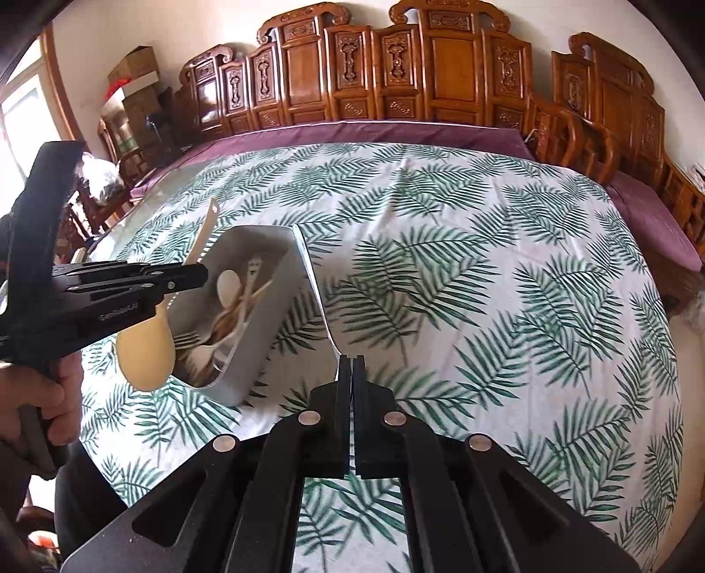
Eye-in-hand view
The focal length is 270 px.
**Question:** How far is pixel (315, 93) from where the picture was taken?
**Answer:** 1.034 meters

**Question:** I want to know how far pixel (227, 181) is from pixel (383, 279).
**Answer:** 0.499 meters

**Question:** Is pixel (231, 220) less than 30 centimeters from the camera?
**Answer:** no

